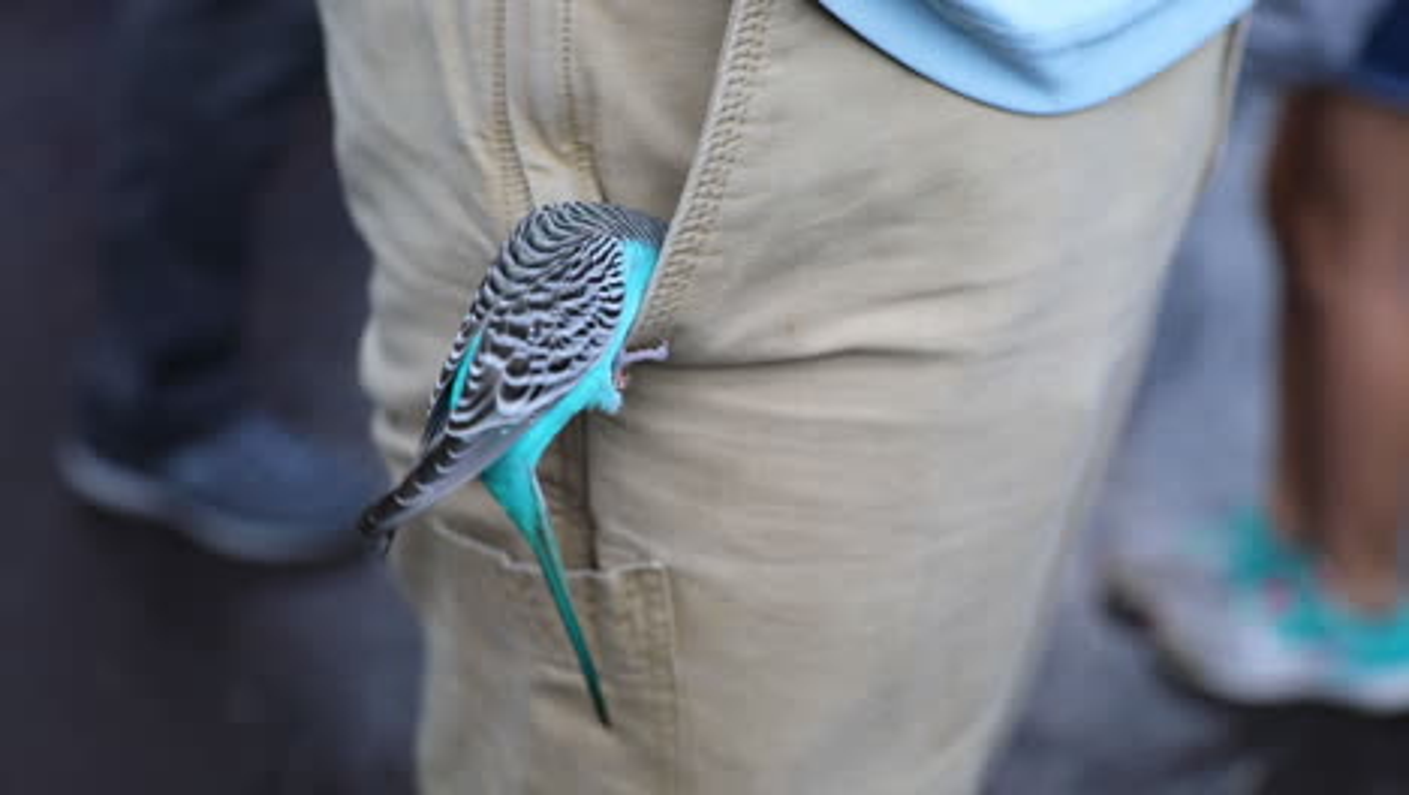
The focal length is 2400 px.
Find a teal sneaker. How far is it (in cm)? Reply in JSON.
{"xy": [1226, 609], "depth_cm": 170.4}
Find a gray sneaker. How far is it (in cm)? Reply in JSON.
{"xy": [236, 492], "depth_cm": 179.0}
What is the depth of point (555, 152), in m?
1.099
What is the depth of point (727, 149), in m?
1.062
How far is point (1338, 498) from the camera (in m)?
1.655
